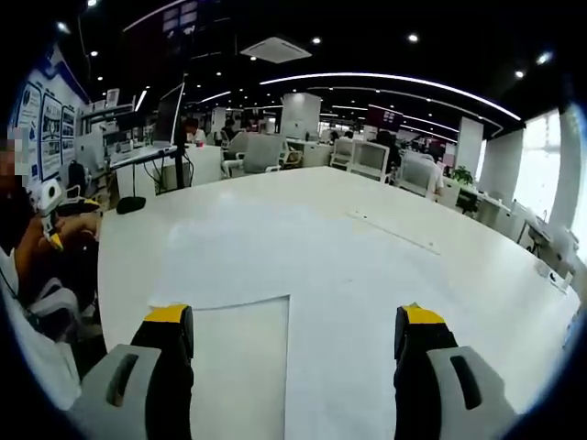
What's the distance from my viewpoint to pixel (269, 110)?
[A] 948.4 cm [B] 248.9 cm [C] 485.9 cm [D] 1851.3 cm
[C] 485.9 cm
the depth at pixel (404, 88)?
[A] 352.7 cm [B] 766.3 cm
[A] 352.7 cm
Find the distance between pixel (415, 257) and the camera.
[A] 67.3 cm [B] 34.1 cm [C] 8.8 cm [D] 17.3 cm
[B] 34.1 cm
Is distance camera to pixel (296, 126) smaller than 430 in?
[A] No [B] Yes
[B] Yes
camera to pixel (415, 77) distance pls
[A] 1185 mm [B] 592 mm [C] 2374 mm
[C] 2374 mm
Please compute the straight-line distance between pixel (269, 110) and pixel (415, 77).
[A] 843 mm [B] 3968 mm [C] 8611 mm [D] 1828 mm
[B] 3968 mm
